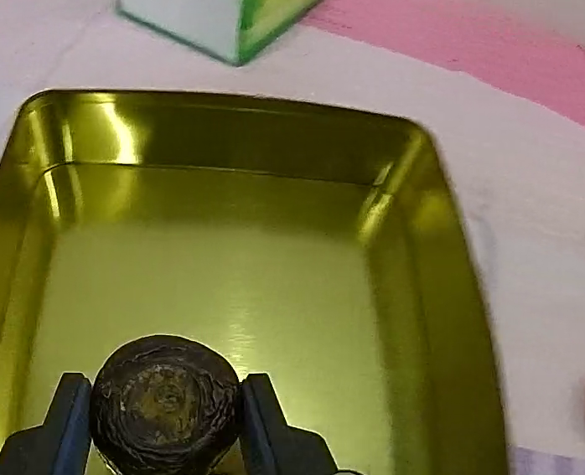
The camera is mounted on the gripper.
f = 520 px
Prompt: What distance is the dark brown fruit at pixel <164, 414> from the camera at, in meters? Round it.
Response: Estimated at 0.10 m.

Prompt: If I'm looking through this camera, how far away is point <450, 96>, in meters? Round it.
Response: Looks like 0.33 m.

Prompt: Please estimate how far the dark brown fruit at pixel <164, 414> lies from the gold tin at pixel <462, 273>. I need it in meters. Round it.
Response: I get 0.13 m.

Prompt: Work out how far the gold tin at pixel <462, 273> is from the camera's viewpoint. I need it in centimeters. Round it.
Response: Depth: 19 cm.

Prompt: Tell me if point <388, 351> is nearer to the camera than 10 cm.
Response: no

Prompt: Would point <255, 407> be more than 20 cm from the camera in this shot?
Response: no

